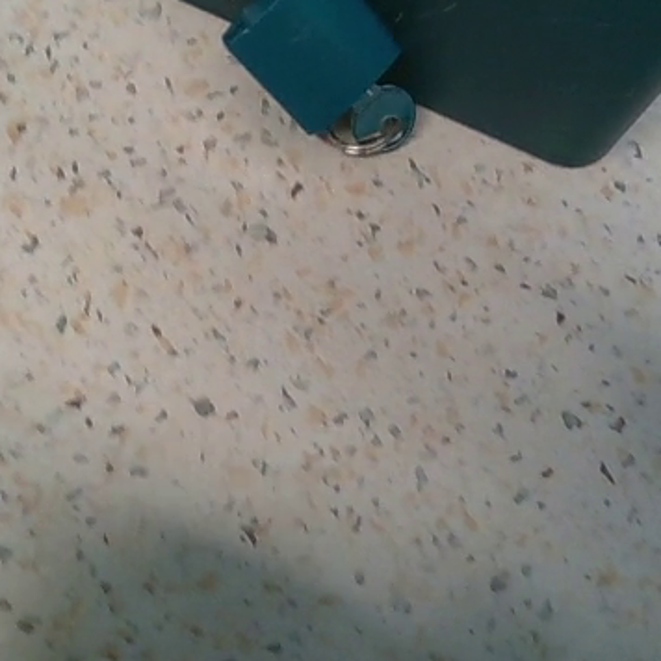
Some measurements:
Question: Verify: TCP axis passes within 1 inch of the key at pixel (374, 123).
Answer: no

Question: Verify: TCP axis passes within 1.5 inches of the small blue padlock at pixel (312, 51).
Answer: no

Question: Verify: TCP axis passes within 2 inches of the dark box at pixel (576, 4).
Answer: no

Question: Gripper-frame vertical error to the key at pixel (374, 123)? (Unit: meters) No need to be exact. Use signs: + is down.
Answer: -0.05

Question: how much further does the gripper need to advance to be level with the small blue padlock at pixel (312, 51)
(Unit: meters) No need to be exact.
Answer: 0.07

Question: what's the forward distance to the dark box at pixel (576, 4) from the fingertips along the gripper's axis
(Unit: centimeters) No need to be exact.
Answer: 6

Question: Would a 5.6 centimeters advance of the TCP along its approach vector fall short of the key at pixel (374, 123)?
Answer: yes

